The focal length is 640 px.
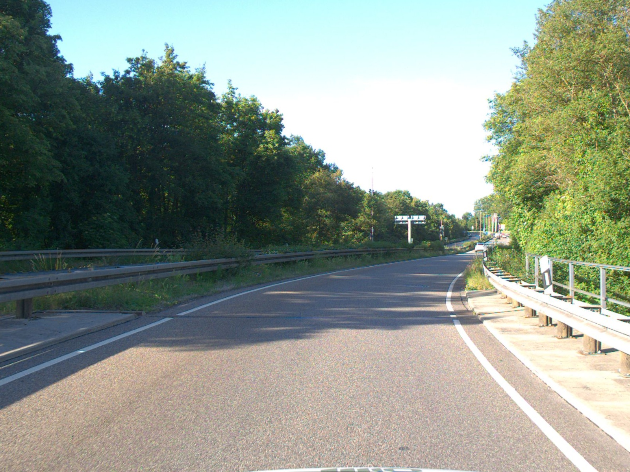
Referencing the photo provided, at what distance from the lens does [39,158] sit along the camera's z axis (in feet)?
82.9

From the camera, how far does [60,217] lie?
3062 centimetres

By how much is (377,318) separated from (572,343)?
3.92 meters

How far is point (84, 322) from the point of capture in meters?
9.69

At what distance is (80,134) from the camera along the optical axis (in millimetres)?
31138

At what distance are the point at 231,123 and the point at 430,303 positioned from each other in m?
37.3

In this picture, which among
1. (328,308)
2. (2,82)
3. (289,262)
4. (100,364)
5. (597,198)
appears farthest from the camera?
(289,262)

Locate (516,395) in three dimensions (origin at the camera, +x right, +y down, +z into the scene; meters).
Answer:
(2.05, 1.55, 6.41)

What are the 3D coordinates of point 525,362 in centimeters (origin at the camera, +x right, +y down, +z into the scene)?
(273, 156, 818)

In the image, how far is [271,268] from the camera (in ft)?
75.3

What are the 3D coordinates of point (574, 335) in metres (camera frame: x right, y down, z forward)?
(3.90, 1.43, 9.44)

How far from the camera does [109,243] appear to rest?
32015mm

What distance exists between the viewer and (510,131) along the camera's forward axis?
108ft

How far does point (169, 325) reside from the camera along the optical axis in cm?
1009

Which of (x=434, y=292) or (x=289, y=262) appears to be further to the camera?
(x=289, y=262)

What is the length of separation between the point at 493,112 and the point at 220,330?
90.1ft

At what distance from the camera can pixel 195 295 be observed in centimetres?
1429

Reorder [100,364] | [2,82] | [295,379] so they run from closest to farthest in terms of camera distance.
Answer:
[295,379] → [100,364] → [2,82]

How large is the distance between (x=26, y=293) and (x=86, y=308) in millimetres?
2198

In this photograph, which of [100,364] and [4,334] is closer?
[100,364]

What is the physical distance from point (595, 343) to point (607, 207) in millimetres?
9401

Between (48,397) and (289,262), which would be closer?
(48,397)

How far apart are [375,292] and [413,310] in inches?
163
